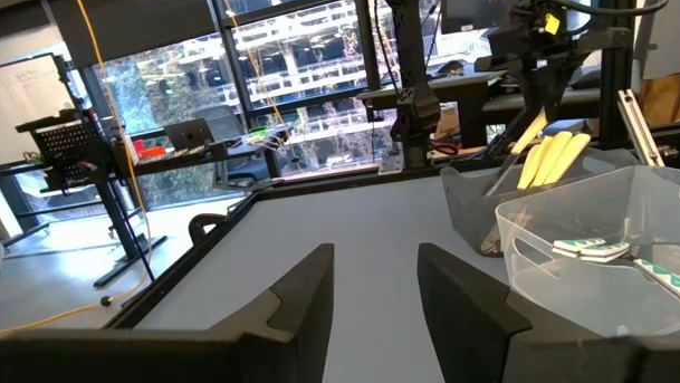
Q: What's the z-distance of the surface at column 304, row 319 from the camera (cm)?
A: Around 6.3 cm
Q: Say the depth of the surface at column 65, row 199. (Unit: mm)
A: Around 3555 mm
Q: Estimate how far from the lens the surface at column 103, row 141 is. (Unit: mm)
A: Around 2091 mm
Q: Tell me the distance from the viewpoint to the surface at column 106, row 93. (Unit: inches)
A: Around 128.6 in
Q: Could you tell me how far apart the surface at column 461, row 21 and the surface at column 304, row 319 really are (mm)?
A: Around 1323 mm
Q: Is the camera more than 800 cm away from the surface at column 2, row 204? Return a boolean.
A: False
